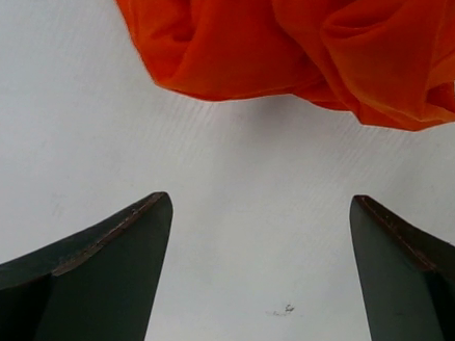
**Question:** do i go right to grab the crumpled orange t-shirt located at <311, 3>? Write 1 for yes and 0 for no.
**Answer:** 1

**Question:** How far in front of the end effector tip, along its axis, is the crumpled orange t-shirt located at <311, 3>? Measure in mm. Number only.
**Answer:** 80

